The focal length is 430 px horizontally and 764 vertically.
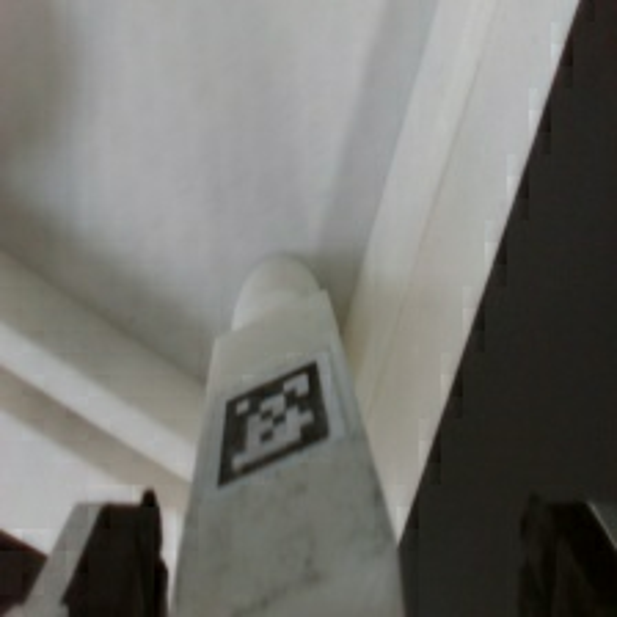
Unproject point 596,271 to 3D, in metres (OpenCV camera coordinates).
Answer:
(0.104, -0.007, 0.160)

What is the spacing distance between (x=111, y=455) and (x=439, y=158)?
3.99 inches

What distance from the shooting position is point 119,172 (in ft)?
0.435

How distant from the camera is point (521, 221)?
15.3 centimetres

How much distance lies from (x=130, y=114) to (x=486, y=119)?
102mm

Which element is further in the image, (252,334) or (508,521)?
(508,521)

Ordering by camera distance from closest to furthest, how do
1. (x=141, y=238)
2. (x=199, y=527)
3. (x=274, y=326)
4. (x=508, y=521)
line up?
1. (x=199, y=527)
2. (x=274, y=326)
3. (x=141, y=238)
4. (x=508, y=521)

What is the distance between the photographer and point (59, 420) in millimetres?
118

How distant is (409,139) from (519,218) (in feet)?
0.163

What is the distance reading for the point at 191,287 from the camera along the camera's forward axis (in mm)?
140

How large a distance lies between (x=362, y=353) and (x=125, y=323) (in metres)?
0.076

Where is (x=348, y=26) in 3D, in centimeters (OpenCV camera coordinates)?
(1.1, -4.8, 13.4)

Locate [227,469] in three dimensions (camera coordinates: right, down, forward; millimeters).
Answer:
(-15, 17, 77)

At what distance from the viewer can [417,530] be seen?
0.170 metres

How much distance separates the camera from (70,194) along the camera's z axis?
0.132m

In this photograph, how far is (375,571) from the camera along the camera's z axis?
5.7 centimetres

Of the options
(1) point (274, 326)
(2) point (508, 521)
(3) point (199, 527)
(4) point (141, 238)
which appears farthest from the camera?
(2) point (508, 521)

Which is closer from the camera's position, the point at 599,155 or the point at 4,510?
the point at 4,510

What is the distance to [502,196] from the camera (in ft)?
0.399

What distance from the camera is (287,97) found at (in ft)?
0.443

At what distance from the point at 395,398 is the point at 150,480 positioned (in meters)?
0.072

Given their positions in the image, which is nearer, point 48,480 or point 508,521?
point 48,480
